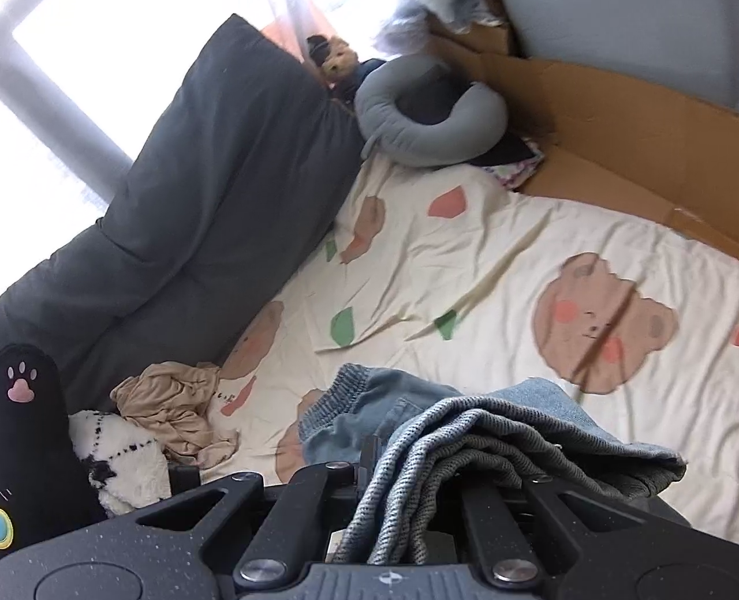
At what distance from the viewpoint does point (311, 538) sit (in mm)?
63

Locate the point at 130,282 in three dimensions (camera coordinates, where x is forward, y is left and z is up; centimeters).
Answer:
(76.1, 47.6, 4.4)

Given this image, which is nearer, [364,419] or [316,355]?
[364,419]

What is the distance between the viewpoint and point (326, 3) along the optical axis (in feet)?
2.48

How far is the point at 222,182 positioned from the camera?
76.1 cm

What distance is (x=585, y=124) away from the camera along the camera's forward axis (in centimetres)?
65.4

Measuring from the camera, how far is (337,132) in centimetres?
81.0

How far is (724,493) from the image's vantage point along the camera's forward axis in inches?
13.16

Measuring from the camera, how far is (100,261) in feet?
2.38

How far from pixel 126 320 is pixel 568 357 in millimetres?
822

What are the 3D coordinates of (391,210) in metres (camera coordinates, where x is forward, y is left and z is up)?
(0.799, -0.040, 0.169)

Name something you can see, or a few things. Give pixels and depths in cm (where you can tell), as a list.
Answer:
- crumpled beige garment [178,409]: 76.6 cm
- sheet [513,254]: 66.0 cm
- grey neck pillow [432,121]: 77.9 cm
- dark grey cushion [196,207]: 76.7 cm
- black plush toy [17,450]

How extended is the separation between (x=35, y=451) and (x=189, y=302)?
435mm

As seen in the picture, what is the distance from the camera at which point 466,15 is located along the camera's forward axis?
2.094 feet

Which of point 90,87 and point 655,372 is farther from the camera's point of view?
point 90,87

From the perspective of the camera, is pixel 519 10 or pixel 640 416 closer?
pixel 640 416

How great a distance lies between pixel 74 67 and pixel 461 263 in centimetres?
87.5

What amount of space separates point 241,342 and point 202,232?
253 mm
